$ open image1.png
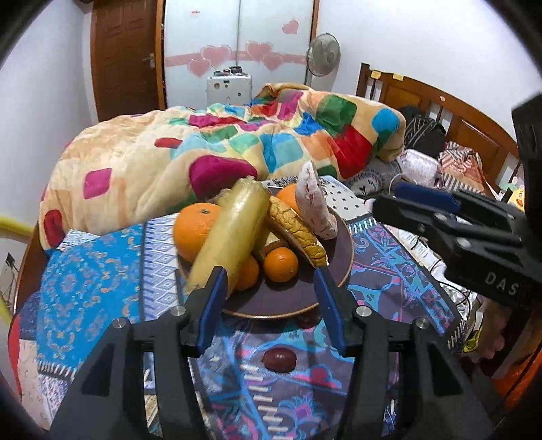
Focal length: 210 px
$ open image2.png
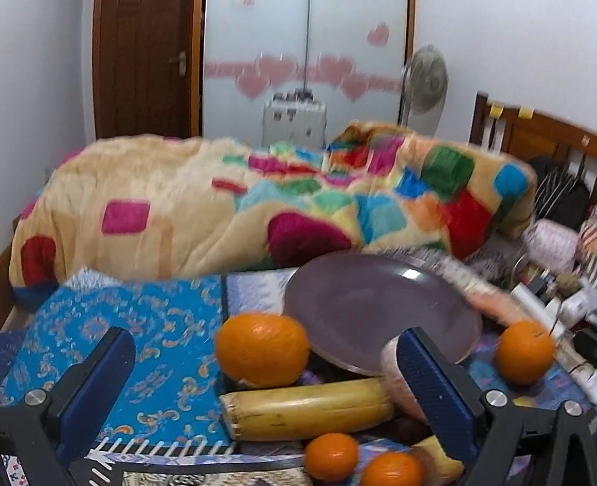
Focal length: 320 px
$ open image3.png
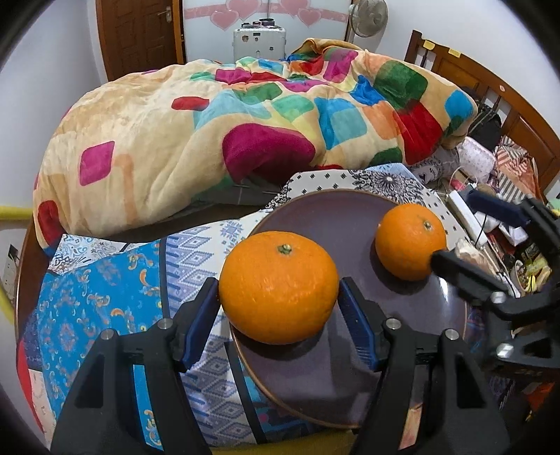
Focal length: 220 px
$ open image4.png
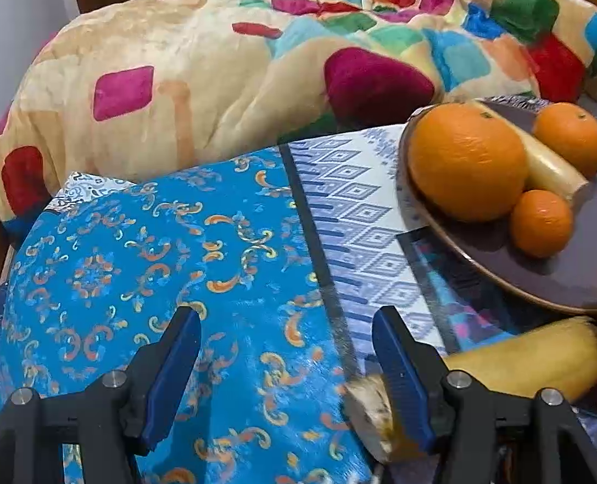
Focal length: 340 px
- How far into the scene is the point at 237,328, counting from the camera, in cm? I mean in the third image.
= 10.0
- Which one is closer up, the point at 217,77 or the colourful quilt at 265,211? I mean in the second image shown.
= colourful quilt at 265,211
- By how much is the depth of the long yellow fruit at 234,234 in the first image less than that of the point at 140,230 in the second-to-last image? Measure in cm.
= 15.8
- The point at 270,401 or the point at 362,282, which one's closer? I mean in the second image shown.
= point at 270,401
